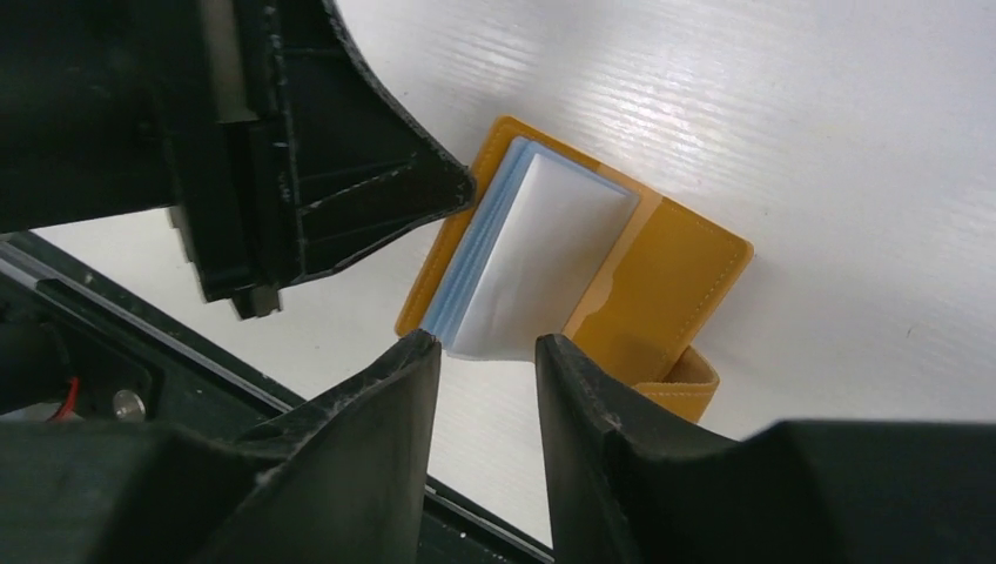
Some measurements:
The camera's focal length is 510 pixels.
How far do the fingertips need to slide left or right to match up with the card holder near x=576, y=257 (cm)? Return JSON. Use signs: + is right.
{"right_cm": 3.8}
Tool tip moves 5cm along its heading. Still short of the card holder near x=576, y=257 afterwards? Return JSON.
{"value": true}
